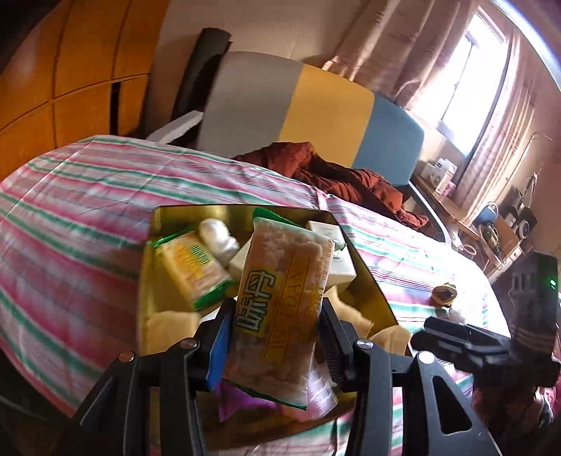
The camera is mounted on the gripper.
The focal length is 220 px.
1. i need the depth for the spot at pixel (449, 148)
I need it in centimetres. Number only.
111
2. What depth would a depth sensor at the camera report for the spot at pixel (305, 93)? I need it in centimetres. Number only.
80
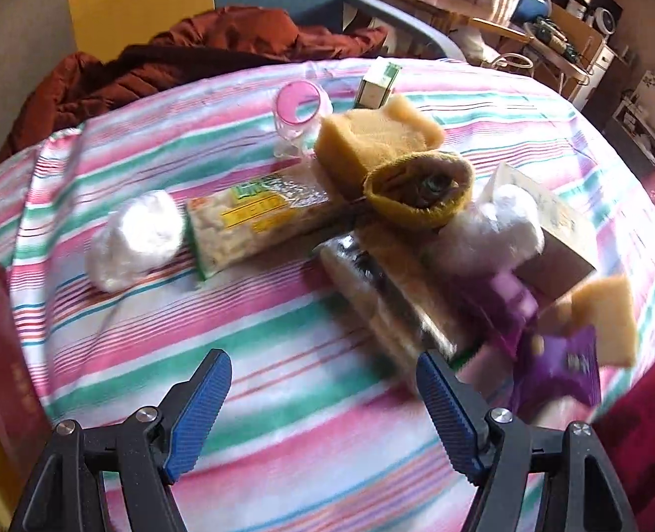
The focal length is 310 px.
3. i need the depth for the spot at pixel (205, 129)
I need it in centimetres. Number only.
24
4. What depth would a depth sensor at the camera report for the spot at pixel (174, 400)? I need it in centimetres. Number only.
8
